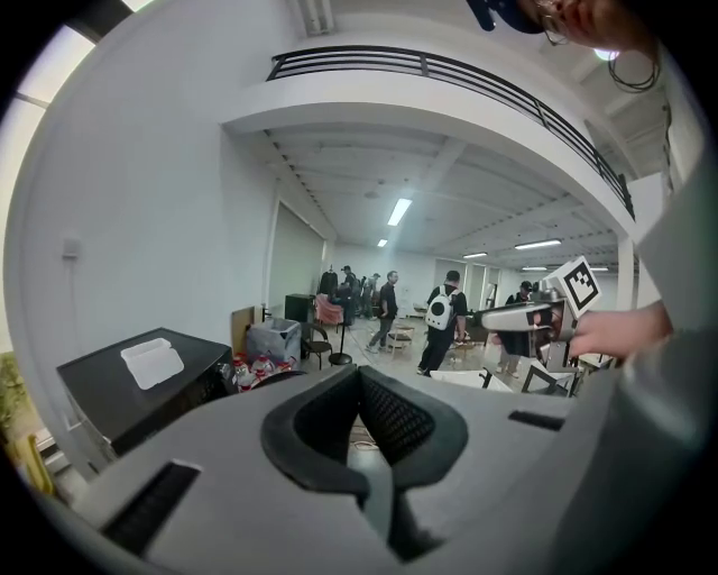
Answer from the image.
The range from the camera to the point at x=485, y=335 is 3.86 metres.
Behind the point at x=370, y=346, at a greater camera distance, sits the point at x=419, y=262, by 1.70 metres.
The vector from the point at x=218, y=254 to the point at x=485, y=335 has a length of 5.64 metres.
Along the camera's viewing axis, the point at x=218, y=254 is 1.30 metres out.
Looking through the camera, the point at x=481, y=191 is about 2.01 metres away.
